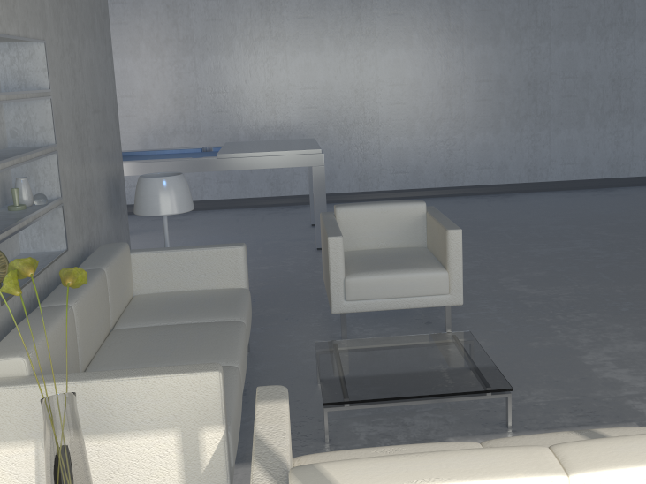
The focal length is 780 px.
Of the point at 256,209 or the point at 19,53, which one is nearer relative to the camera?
the point at 19,53

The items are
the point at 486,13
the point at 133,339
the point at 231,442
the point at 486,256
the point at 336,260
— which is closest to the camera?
the point at 231,442

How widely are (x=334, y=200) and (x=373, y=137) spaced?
33.5 inches

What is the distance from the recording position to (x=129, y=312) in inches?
151

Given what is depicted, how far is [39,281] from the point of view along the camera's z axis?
3.37 m

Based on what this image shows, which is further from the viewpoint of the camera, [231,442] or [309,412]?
[309,412]

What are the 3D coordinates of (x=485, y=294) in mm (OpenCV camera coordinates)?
(1069, 345, 5124)

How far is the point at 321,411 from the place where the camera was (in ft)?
11.5

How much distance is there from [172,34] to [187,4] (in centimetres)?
36

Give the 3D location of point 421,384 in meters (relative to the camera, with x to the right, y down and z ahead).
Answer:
(0.41, 0.59, 3.25)

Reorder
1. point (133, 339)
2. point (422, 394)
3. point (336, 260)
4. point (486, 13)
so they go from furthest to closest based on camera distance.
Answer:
point (486, 13) → point (336, 260) → point (133, 339) → point (422, 394)

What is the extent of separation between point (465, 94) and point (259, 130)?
2.37m

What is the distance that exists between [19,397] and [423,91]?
7.05 metres

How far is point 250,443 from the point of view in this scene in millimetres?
3239

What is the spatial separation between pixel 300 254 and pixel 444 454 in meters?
4.86

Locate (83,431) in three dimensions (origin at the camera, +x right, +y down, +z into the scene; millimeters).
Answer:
(-727, 575, 2437)

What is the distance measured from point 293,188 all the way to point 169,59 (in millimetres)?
1966

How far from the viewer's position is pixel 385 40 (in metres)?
8.65

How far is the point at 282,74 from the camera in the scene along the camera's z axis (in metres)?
8.67

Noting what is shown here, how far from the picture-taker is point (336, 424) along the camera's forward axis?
11.1 ft

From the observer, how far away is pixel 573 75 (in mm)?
8841

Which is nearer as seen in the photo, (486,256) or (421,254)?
(421,254)

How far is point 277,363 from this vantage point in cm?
411
